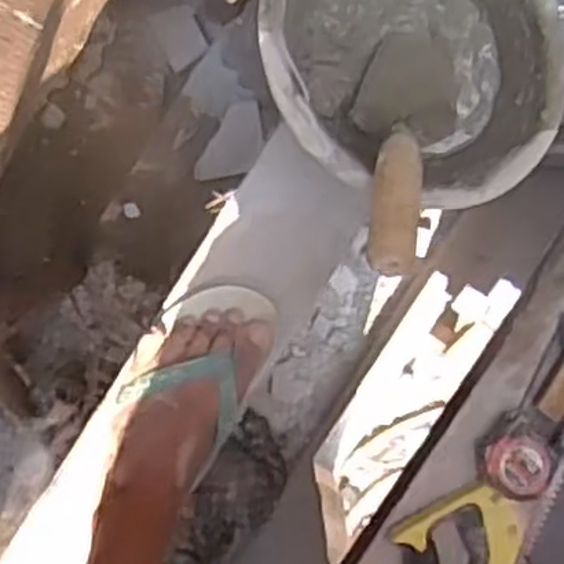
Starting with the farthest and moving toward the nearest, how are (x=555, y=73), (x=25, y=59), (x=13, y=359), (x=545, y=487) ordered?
(x=13, y=359)
(x=545, y=487)
(x=25, y=59)
(x=555, y=73)

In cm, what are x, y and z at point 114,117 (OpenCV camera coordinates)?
(-50.0, -49.2, 286.0)

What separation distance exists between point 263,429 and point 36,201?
38.10 inches

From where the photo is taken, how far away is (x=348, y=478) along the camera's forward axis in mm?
2866

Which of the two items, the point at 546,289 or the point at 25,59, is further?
the point at 546,289

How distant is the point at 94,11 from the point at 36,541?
21.35 inches

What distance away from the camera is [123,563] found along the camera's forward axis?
2.563 ft

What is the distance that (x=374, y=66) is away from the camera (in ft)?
2.73

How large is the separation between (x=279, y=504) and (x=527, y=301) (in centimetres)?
207.3

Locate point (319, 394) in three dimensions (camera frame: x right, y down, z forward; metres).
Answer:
(0.115, 0.340, 2.939)

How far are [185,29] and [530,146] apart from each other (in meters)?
2.14

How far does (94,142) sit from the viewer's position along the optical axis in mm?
2895

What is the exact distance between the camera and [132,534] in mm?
794

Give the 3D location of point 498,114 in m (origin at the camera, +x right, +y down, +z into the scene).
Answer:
(0.186, -0.143, 0.816)

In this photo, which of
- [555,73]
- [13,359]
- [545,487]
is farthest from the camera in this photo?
[13,359]

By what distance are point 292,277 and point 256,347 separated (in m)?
0.08

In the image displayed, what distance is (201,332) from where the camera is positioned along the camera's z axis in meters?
0.89

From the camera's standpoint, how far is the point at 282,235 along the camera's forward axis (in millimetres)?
902

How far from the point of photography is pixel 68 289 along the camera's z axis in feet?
9.47

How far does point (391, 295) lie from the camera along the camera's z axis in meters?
2.91

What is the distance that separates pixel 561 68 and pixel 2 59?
1.474ft

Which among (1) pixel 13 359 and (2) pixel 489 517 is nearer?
(2) pixel 489 517

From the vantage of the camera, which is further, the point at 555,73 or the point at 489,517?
the point at 489,517
